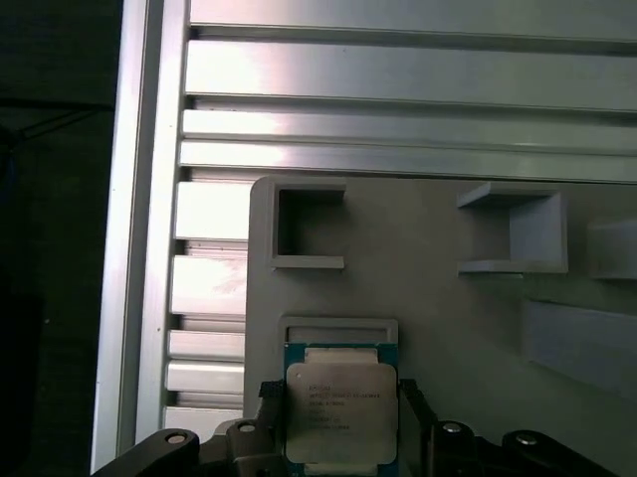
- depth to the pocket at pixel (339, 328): 191 mm
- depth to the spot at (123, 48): 217 mm
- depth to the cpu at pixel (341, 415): 149 mm
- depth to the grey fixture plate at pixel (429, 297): 201 mm
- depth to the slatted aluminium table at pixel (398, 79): 216 mm
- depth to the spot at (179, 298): 210 mm
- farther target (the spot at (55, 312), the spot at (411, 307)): the spot at (55, 312)
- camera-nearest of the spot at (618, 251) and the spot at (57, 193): the spot at (618, 251)
